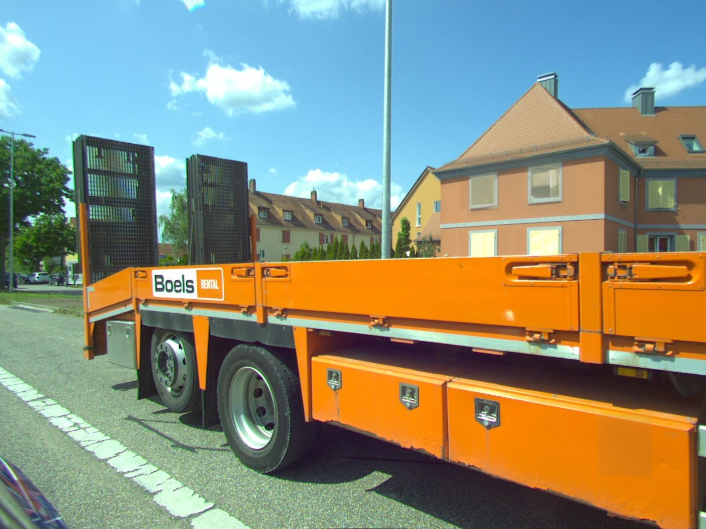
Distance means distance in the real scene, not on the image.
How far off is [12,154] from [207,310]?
33169 millimetres

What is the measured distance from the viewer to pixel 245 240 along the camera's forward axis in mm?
7323

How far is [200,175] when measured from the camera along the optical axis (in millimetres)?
6786

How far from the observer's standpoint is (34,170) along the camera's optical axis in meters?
31.6

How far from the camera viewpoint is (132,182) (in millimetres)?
6114

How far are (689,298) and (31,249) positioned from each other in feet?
276

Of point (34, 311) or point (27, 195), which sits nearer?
point (34, 311)

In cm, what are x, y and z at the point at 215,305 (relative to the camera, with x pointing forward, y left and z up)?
(353, 109, -32)

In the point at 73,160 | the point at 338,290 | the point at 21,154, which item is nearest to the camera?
the point at 338,290

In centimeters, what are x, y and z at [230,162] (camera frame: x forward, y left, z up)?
(712, 197, 158)

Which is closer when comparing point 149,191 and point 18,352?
point 149,191

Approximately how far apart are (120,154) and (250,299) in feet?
13.9

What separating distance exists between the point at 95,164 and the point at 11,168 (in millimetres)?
31512

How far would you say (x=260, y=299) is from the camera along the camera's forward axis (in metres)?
3.04

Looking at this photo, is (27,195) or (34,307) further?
(27,195)

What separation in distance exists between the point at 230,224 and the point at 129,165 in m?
1.67

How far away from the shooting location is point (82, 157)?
18.4ft

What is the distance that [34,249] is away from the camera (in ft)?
227

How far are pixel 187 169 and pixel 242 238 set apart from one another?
132cm

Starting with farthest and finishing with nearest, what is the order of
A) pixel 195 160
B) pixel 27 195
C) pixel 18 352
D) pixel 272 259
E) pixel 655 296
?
pixel 27 195 → pixel 18 352 → pixel 195 160 → pixel 272 259 → pixel 655 296

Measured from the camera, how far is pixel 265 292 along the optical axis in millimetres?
3011

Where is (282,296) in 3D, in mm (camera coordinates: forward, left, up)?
(2903, 465, -204)

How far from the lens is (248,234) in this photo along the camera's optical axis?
740cm
